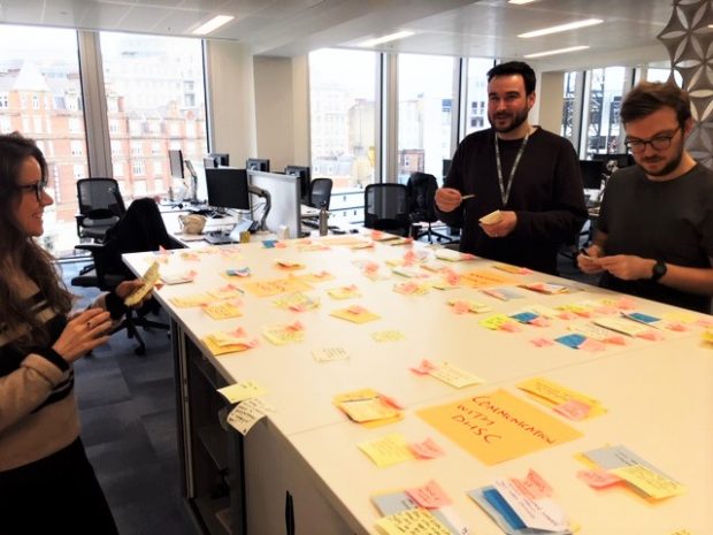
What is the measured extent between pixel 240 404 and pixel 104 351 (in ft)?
10.9

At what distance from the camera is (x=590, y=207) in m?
5.94

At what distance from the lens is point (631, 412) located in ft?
3.58

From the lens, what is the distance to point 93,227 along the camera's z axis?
19.4 feet

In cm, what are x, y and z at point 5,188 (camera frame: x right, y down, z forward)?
(-84, -19, 132)

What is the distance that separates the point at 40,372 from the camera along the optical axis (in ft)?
4.01

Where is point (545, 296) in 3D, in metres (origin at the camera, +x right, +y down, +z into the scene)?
(0.65, 0.10, 1.90)

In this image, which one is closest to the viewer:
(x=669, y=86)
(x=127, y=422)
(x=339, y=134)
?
(x=669, y=86)

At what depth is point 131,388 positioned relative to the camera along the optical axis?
11.3ft

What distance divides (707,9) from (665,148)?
2.98 m

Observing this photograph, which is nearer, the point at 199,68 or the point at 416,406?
the point at 416,406

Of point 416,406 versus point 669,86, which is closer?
point 416,406

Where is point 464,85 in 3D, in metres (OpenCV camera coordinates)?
(1.90, -3.22, 9.81)

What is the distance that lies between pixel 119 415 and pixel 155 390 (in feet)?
1.15

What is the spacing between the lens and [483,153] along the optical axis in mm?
2479

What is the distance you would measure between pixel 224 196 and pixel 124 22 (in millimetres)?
3286

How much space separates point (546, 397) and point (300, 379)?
531 mm

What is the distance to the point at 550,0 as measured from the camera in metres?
5.70

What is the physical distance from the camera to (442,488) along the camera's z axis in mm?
865

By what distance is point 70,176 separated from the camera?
22.7 ft

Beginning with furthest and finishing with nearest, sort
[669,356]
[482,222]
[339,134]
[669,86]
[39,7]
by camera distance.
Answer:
[339,134]
[39,7]
[482,222]
[669,86]
[669,356]

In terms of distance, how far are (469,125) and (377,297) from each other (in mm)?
8846
